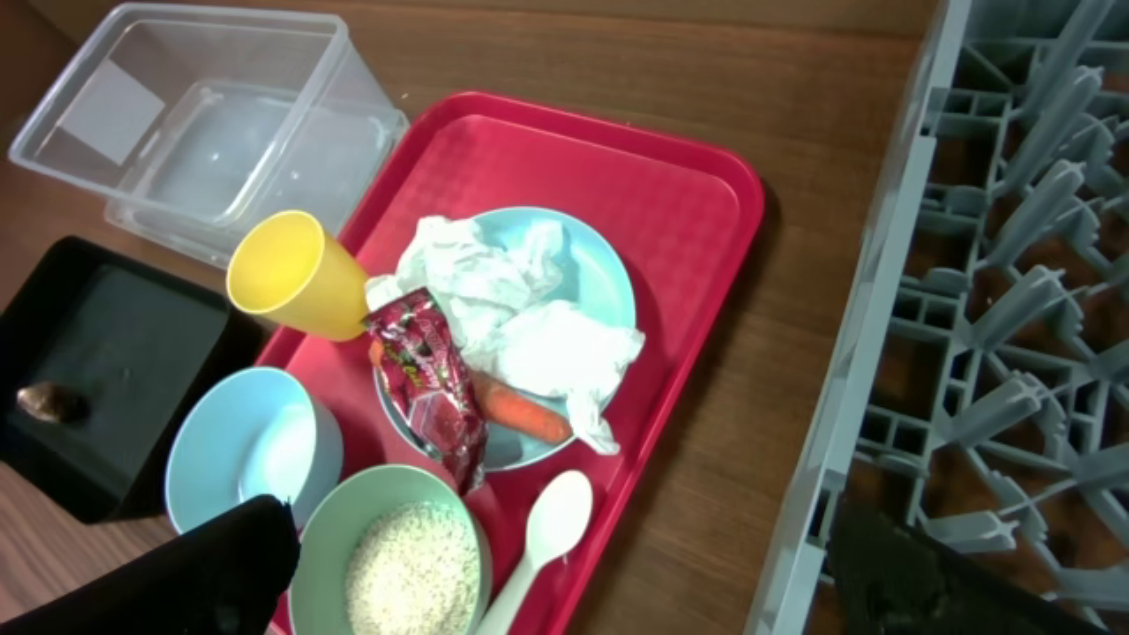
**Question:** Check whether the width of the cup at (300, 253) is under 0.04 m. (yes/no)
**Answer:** No.

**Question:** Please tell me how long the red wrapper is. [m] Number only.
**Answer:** 0.121

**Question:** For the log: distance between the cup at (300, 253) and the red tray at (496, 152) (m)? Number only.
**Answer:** 0.170

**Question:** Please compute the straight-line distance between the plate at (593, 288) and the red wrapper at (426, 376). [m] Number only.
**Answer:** 0.123

